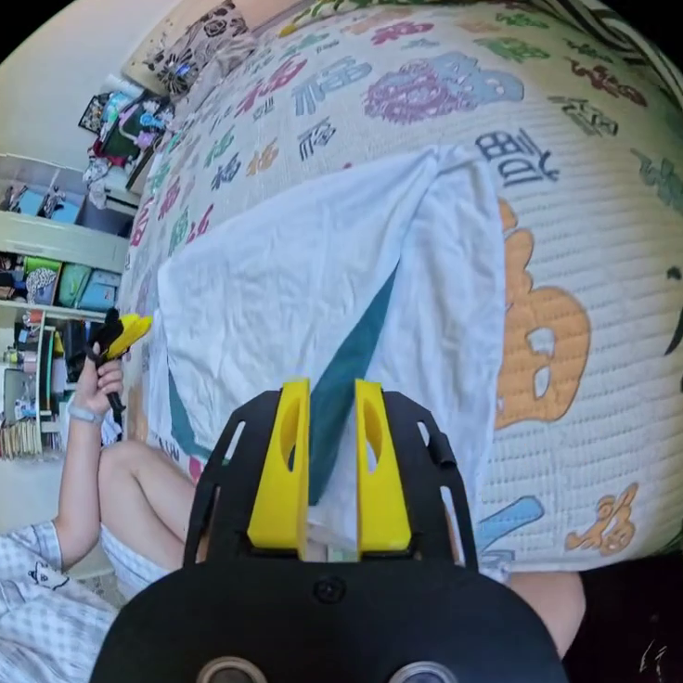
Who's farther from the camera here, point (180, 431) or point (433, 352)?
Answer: The more distant is point (180, 431).
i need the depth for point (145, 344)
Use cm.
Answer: 50.1 cm from the camera.
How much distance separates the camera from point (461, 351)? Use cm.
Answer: Somewhere near 16.8 cm.
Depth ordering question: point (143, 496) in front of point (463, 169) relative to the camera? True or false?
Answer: False.
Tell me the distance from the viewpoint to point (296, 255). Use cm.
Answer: Maybe 27.0 cm.
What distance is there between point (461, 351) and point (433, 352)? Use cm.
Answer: Roughly 2.0 cm.
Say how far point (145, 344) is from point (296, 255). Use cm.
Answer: Around 47.2 cm.
